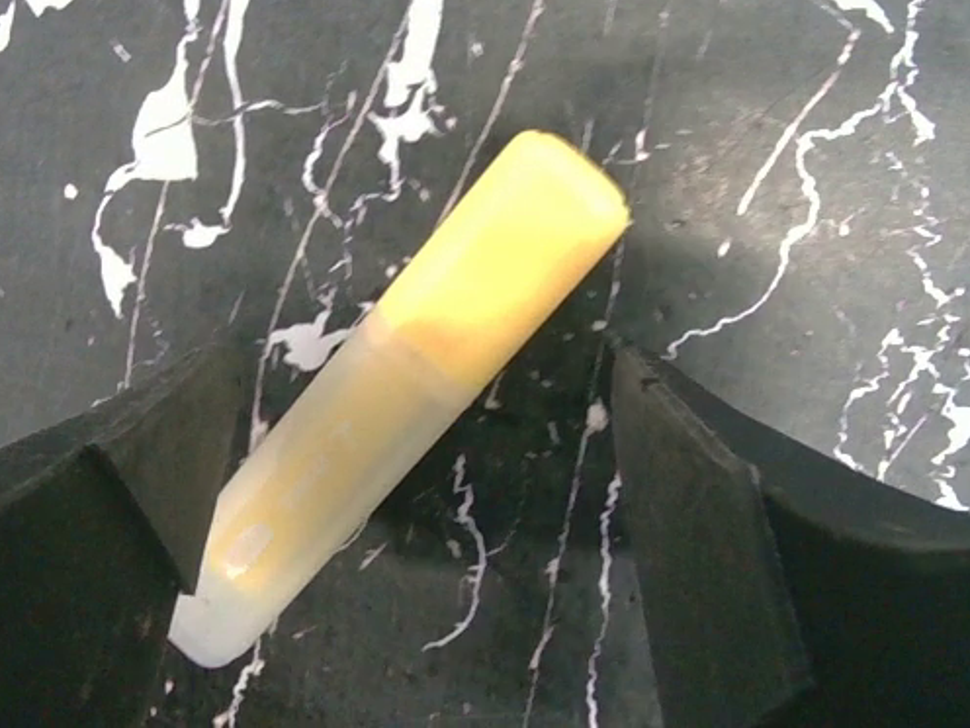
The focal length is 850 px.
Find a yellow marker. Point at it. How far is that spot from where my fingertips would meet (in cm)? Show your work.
Where the fingertips would meet: pixel (418, 367), depth ≈ 14.9 cm
Yellow marker: pixel (527, 233), depth ≈ 13.8 cm
Ahead = object depth - fingertip depth = 13.8 - 14.9 = -1.1 cm
Right of the fingertips ≈ 1.8 cm
Down from the fingertips ≈ -2.3 cm
Distance = sqrt(ahead^2 + right^2 + down^2) = sqrt((-1.1)^2 + 1.8^2 + (-2.3)^2) = 3.1 cm
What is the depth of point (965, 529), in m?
0.070
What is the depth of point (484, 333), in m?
0.142
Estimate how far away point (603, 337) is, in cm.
15.5
